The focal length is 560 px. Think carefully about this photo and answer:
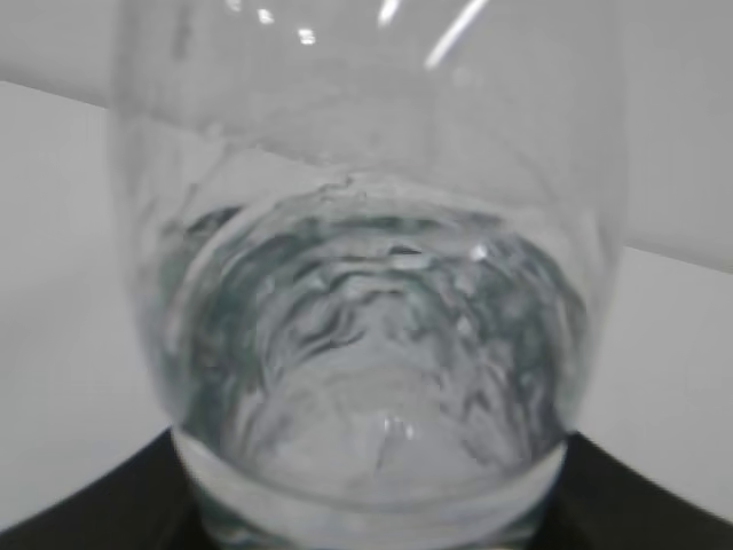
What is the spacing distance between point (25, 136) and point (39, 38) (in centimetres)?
15.5

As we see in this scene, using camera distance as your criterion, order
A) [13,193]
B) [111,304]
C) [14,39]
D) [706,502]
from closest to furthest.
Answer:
[706,502], [111,304], [13,193], [14,39]

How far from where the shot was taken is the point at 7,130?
20.89 inches

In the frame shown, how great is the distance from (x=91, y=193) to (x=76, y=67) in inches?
9.54

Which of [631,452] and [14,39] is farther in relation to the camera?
[14,39]

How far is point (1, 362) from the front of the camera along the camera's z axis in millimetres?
297

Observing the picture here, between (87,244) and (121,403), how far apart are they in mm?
152

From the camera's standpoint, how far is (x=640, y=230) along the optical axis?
1.579 ft

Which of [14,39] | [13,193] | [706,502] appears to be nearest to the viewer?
[706,502]

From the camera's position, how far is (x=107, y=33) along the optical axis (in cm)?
57.4

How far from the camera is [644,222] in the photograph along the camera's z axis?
47.6 centimetres

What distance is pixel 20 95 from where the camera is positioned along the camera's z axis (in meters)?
0.606

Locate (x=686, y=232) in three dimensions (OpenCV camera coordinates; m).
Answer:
(0.261, -0.019, 0.467)

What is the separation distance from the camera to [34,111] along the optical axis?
0.575m

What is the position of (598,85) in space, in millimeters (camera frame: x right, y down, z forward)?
(174, -128, 429)

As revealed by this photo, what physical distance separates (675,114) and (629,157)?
45mm

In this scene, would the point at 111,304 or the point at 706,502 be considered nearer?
the point at 706,502

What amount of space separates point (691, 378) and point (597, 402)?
0.072 m

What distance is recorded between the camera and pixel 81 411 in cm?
27.8

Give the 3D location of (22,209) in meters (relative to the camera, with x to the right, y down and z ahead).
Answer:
(-0.257, -0.034, 0.419)

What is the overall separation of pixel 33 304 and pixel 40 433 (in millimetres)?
101

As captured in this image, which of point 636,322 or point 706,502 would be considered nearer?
point 706,502

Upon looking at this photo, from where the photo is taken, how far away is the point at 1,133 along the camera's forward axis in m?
0.522
